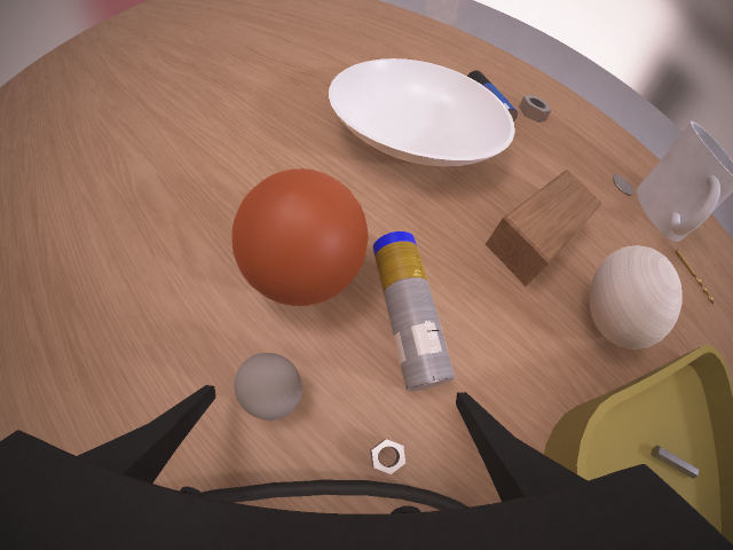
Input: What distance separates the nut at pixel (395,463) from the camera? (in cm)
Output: The nut at pixel (395,463) sits 11.9 centimetres from the camera.
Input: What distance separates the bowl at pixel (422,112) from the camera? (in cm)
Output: The bowl at pixel (422,112) sits 23.2 centimetres from the camera.
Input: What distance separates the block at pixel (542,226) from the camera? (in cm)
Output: The block at pixel (542,226) sits 15.7 centimetres from the camera.
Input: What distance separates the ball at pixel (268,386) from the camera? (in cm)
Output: The ball at pixel (268,386) sits 10.9 centimetres from the camera.
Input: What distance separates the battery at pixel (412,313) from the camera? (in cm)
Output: The battery at pixel (412,313) sits 13.4 centimetres from the camera.
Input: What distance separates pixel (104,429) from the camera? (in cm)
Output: Pixel (104,429) sits 11.1 centimetres from the camera.
